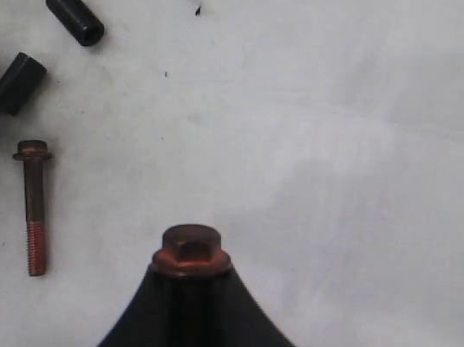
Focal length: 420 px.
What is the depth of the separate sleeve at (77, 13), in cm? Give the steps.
Actual size ≈ 1.7 cm
Edge pixels: (64, 25), (86, 6)
Size in the image = √((86 − 64)² + (25 − 6)²) = 29 px
Distance = focal length × actual size ÷ size in the image = 420 × 1.7 ÷ 29 = 24.6 cm
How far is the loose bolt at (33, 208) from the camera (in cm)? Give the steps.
Actual size ≈ 7.2 cm
Edge pixels: (33, 140), (33, 276)
Size in the image = 276 − 140 = 136 px
Distance = focal length × actual size ÷ size in the image = 420 × 7.2 ÷ 136 = 22.2 cm
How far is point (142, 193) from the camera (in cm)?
23.0
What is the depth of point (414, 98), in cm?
22.4
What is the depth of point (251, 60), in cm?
23.5
